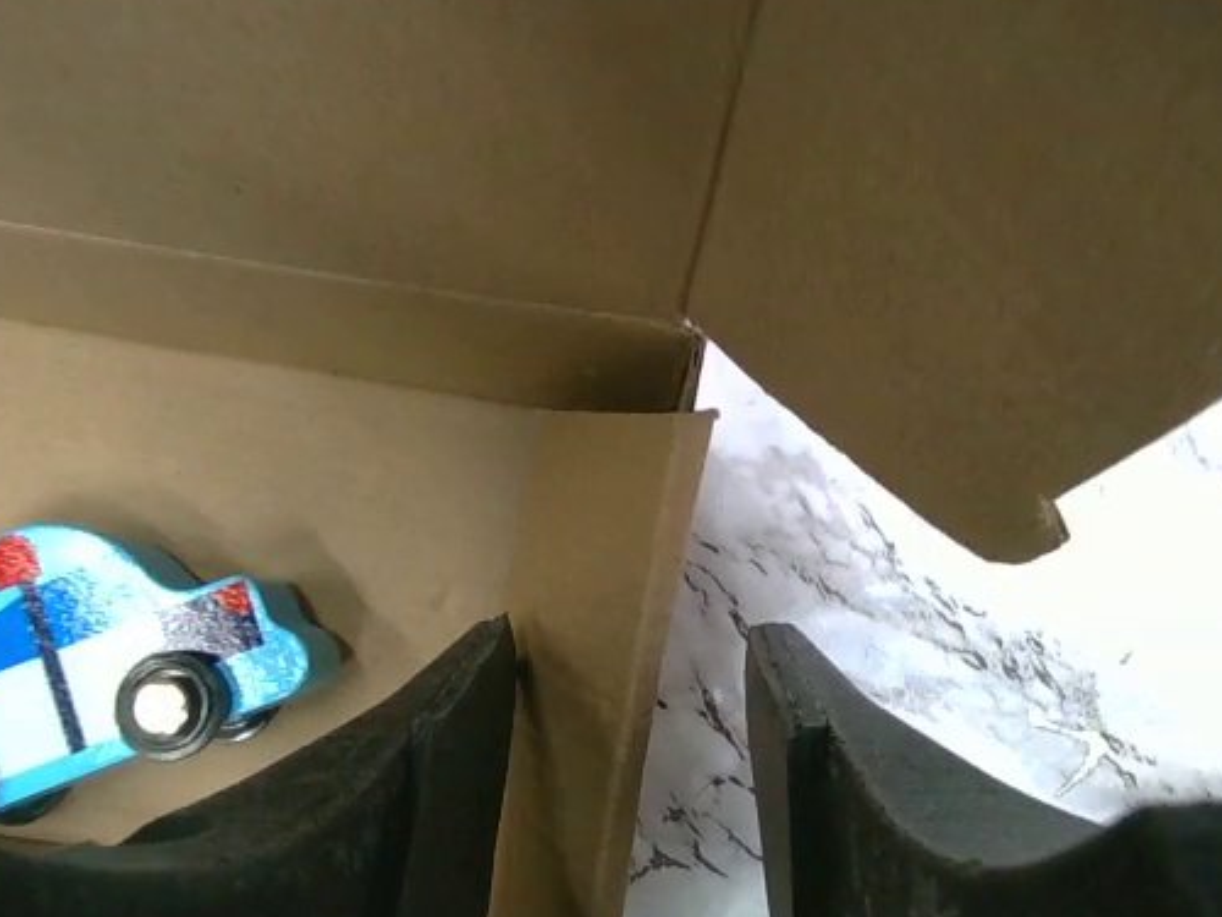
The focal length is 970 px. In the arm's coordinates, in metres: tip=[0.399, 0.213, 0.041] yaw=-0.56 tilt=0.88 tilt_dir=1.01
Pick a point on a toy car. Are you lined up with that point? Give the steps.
Toy car: pixel (79, 654)
Where the gripper would land if it went straight down: (630, 636)
Gap right in the image ≈ -0.085 m
Gap up in the image ≈ -0.002 m
Image right, in the arm's axes = (cos(yaw), sin(yaw)) = (cos(-0.56), sin(-0.56)) = (0.847, -0.531)
Image up, in the arm's axes = (-sin(yaw), cos(yaw)) = (0.531, 0.847)
Move = gap right × image right + gap up × image up = -0.085 × (0.847, -0.531) + (-0.002) × (0.531, 0.847) = (-0.073, 0.043) m
Goal = tip + move = (0.399, 0.213) + (-0.073, 0.043) = (0.326, 0.256) m
Distance to move = √((-0.073)² + 0.043²) = 0.085 m
Lined up (within 0.02 m)? 0.085 ≥ 0.02, so no
